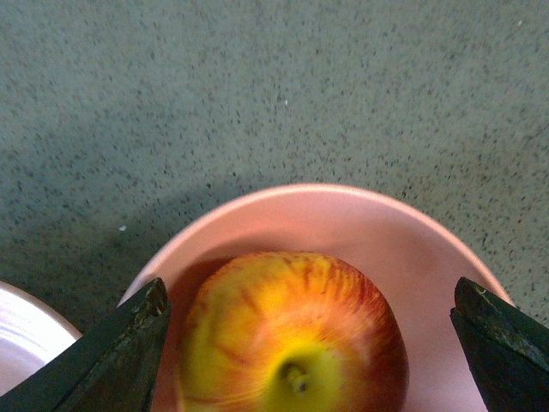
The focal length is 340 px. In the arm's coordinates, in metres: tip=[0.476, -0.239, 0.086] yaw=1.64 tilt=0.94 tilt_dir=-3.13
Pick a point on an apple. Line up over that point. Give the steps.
Apple: pixel (290, 332)
Where the gripper would land: (304, 283)
Gap right in the image ≈ -0.005 m
Gap up in the image ≈ -0.015 m
Image right, in the arm's axes = (cos(yaw), sin(yaw)) = (cos(1.64), sin(1.64)) = (-0.069, 0.998)
Image up, in the arm's axes = (-sin(yaw), cos(yaw)) = (-0.998, -0.069)
Move = gap right × image right + gap up × image up = -0.005 × (-0.069, 0.998) + (-0.015) × (-0.998, -0.069) = (0.015, -0.004) m
New position = tip + move = (0.476, -0.239) + (0.015, -0.004) = (0.491, -0.243) m
Distance to move = √(0.015² + (-0.004)²) = 0.016 m
Lined up before moving (within 0.02 m)? 0.016 < 0.02, so yes
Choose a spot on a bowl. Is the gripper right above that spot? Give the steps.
Bowl: pixel (408, 255)
Where the gripper would land: (304, 283)
Gap right in the image ≈ 0.040 m
Gap up in the image ≈ 0.014 m
Image right, in the arm's axes = (cos(yaw), sin(yaw)) = (cos(1.64), sin(1.64)) = (-0.069, 0.998)
Image up, in the arm's axes = (-sin(yaw), cos(yaw)) = (-0.998, -0.069)
Move = gap right × image right + gap up × image up = 0.040 × (-0.069, 0.998) + 0.014 × (-0.998, -0.069) = (-0.017, 0.039) m
New position = tip + move = (0.476, -0.239) + (-0.017, 0.039) = (0.459, -0.200) m
Distance to move = √((-0.017)² + 0.039²) = 0.043 m
Lined up (within 0.02 m)? 0.043 ≥ 0.02, so no
